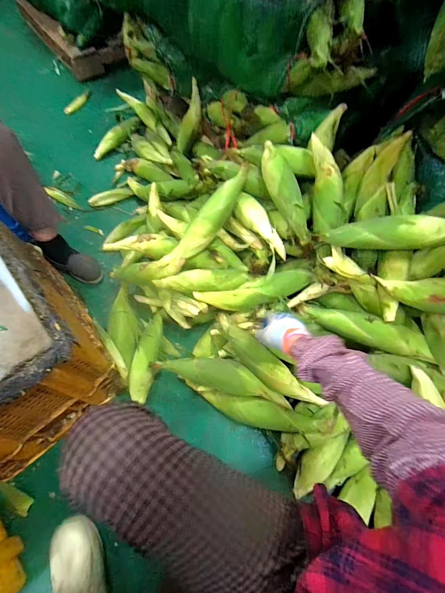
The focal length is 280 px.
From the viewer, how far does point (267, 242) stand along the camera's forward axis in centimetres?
76.2

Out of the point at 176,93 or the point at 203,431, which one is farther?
the point at 176,93

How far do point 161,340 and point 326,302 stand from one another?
1.631 feet

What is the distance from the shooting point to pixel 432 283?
61.3cm

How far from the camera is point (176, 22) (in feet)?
3.021

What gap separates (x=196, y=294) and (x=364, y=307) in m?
0.442

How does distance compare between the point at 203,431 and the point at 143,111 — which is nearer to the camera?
the point at 203,431

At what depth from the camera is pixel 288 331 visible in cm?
53.0

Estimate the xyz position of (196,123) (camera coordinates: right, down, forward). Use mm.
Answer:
(-110, -743, 1211)

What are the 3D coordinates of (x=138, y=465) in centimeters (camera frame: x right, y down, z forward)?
(-8.8, 17.9, 29.9)

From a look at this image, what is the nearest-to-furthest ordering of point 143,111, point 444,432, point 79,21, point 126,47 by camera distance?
point 444,432, point 126,47, point 143,111, point 79,21

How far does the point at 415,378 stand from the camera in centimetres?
60.9

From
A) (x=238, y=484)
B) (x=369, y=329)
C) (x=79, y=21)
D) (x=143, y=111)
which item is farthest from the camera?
(x=79, y=21)

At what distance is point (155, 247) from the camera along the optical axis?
78.7 centimetres

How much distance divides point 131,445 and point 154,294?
0.630 meters

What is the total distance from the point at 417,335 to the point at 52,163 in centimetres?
167.8

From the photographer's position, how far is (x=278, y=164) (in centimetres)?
72.7

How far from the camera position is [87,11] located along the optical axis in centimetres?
151.2

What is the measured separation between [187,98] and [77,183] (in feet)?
1.996

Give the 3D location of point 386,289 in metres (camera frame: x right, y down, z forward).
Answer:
(0.376, -0.017, 0.646)

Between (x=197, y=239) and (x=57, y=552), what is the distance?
77.5cm

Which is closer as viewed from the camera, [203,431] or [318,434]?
[318,434]

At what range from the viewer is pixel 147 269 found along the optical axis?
0.765m
